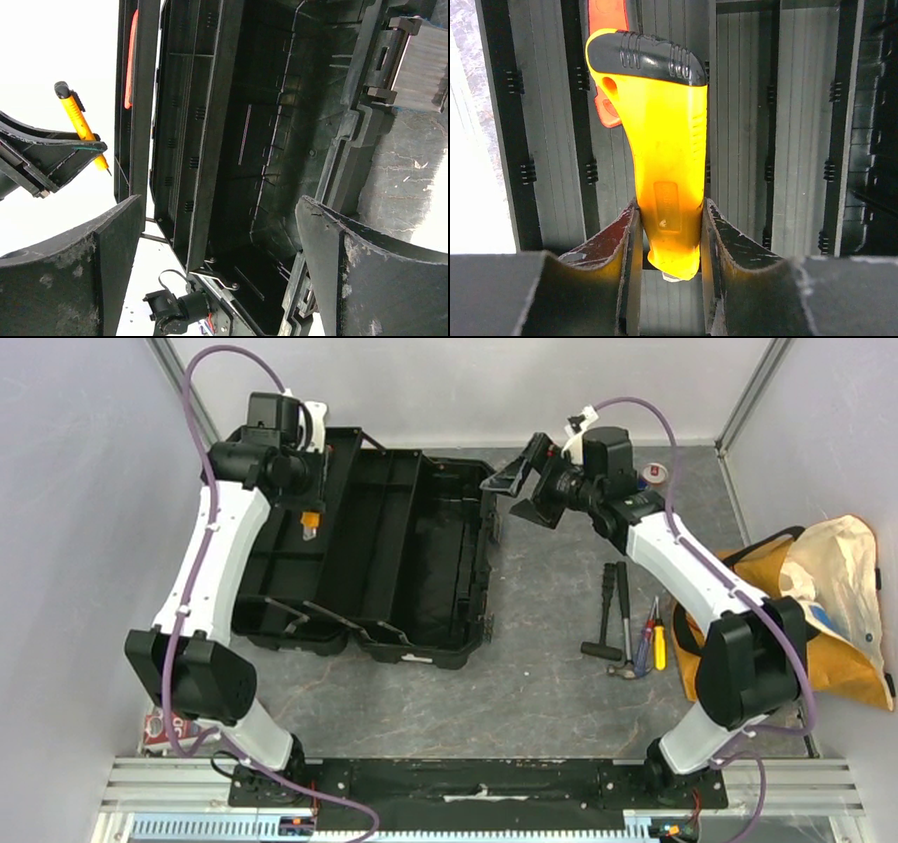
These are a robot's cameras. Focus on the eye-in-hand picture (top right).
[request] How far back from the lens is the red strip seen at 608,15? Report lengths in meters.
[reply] Depth: 0.171 meters.
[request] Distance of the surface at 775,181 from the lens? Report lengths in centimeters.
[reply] It's about 25.3 centimeters away.
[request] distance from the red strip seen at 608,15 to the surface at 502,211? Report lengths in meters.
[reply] About 0.375 meters.
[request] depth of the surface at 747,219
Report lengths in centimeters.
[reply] The surface at 747,219 sits about 26.1 centimeters away.
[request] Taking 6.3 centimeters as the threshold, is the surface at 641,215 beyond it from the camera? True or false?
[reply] true
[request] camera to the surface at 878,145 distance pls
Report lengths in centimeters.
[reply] Around 35.2 centimeters.
